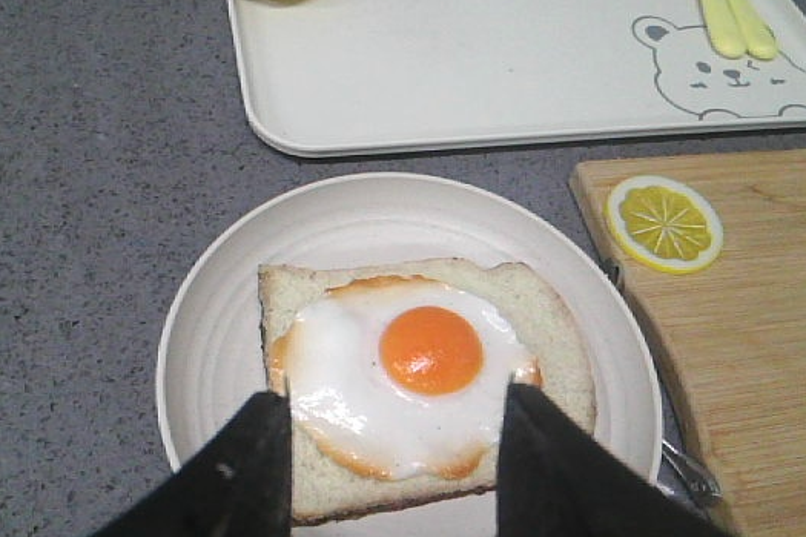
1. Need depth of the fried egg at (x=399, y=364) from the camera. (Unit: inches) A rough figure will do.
It's 12 inches away.
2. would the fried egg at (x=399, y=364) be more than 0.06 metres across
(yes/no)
yes
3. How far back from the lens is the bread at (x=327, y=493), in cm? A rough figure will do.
Maybe 27 centimetres.
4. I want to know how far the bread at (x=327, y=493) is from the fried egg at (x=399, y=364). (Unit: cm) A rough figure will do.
Around 6 centimetres, point to point.
